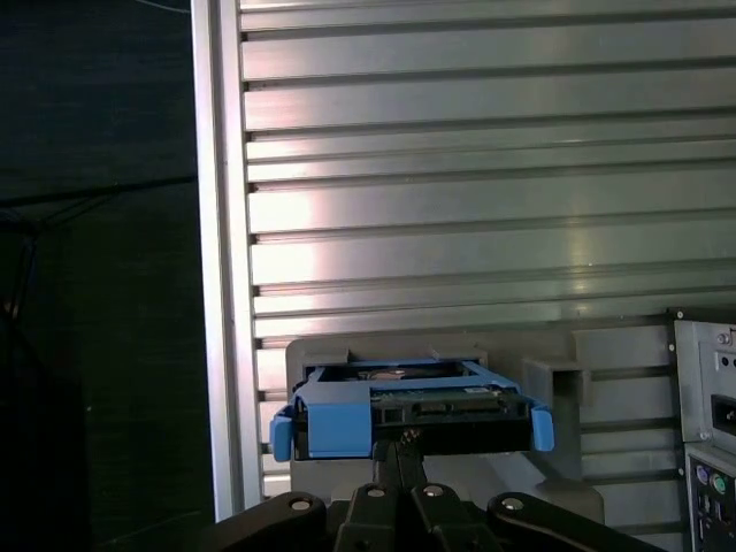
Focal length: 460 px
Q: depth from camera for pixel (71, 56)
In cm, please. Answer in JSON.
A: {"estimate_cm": 110.8}
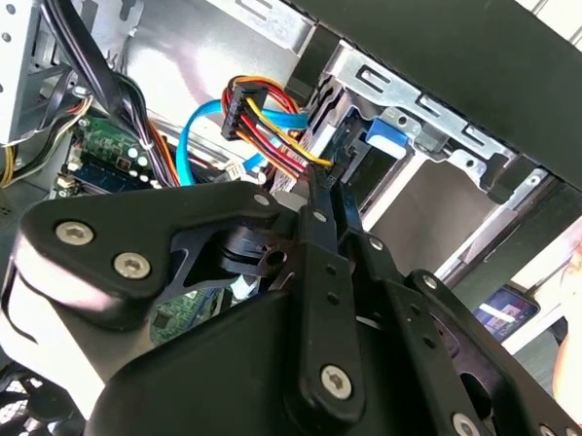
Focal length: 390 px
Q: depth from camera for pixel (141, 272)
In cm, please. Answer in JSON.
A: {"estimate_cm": 7.1}
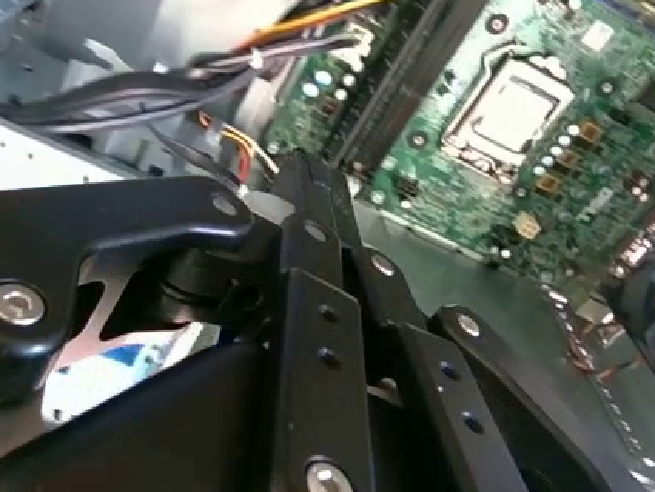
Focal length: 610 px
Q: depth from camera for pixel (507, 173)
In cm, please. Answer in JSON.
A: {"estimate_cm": 37.6}
